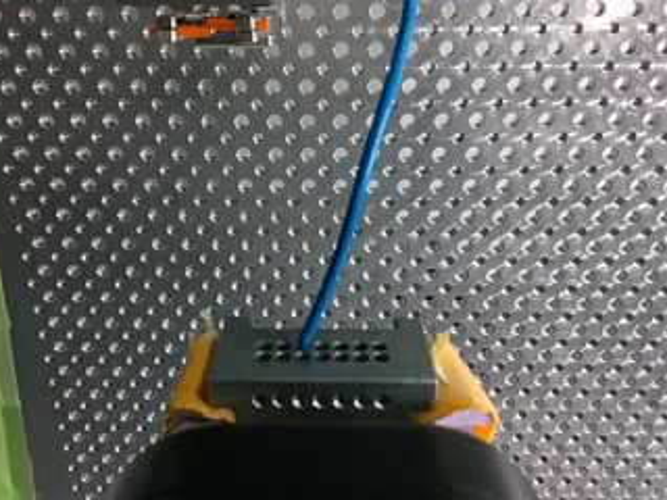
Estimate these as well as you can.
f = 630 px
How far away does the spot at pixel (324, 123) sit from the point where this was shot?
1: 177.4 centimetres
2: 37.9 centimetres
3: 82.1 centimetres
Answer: 2
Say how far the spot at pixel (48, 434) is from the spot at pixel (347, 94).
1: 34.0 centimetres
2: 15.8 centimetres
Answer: 1
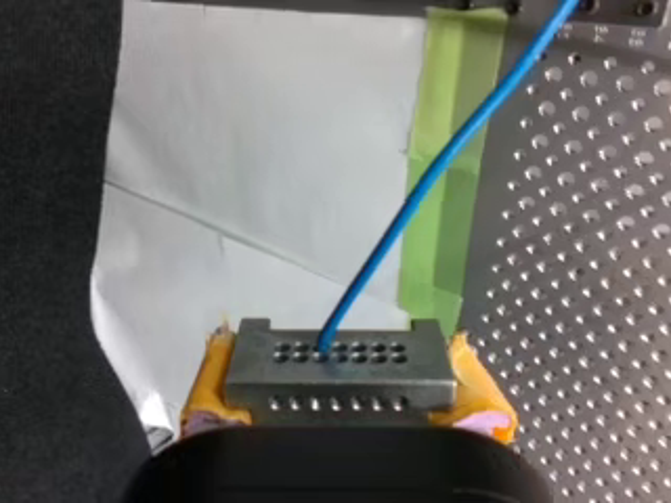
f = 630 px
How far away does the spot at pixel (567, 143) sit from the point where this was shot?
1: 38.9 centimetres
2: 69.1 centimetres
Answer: 1
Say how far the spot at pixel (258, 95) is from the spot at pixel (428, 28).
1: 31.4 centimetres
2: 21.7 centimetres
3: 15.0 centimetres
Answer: 3
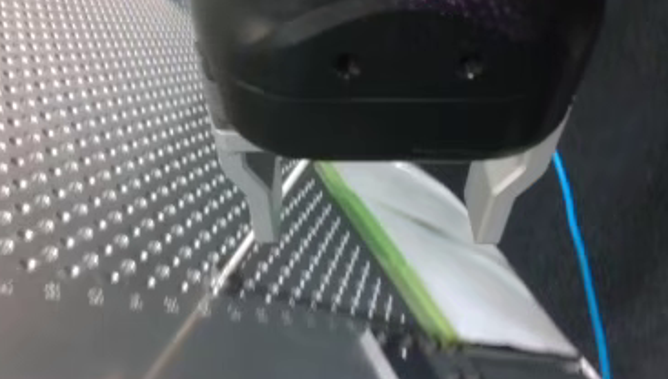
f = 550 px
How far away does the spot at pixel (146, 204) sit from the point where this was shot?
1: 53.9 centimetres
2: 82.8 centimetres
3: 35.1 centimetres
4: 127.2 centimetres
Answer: 3
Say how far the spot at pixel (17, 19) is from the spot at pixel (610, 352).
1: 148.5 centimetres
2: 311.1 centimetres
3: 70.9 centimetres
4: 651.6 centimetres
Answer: 3
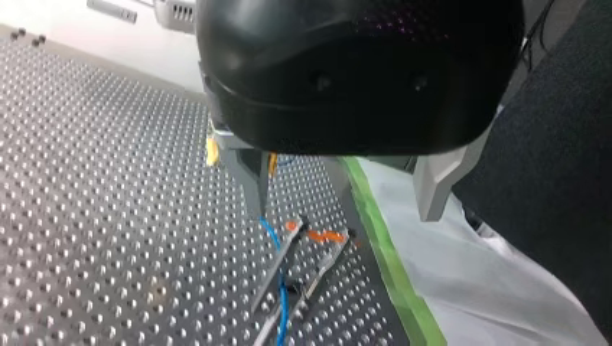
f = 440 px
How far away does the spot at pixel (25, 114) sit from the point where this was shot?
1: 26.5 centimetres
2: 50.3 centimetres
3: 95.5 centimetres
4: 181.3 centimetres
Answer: 2
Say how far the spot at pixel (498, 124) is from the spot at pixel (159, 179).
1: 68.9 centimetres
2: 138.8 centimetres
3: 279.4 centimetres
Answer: 1
